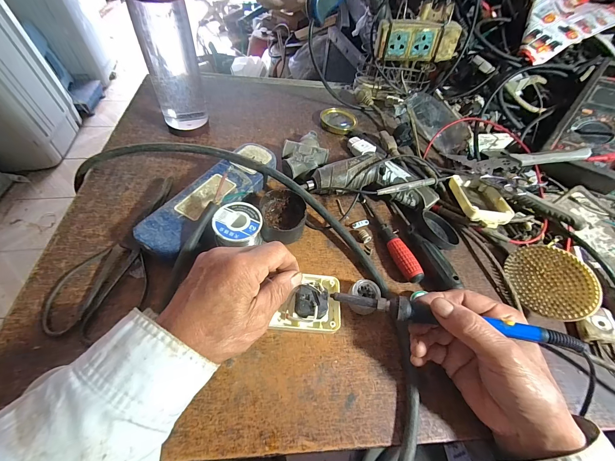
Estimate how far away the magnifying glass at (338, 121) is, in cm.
48.8
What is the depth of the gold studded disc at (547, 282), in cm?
32.2
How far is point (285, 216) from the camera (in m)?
0.32
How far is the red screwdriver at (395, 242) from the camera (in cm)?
35.4
